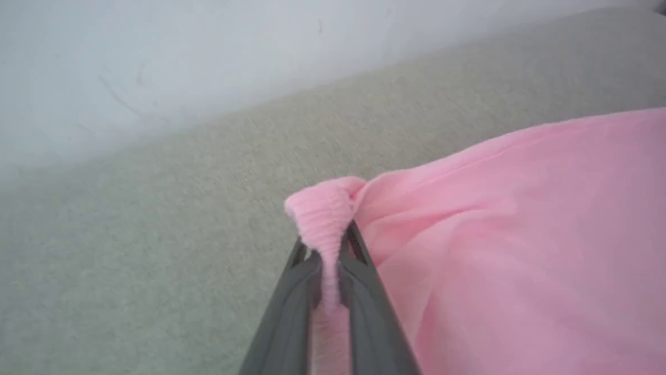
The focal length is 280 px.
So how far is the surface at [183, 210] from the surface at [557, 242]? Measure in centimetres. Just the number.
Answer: 24.6
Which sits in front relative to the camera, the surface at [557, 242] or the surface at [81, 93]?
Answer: surface at [557, 242]
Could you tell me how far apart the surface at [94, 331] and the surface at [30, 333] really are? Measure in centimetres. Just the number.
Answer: 4.3
